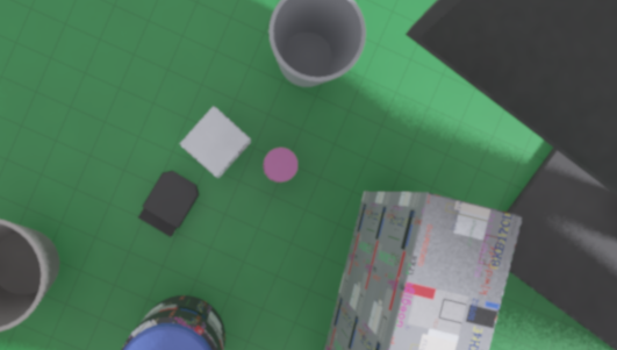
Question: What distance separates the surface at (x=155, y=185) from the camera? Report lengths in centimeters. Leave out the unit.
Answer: 55.8

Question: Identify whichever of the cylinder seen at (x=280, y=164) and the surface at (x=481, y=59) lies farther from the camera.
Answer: cylinder seen at (x=280, y=164)

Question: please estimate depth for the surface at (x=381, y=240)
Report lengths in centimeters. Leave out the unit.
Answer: 46.1

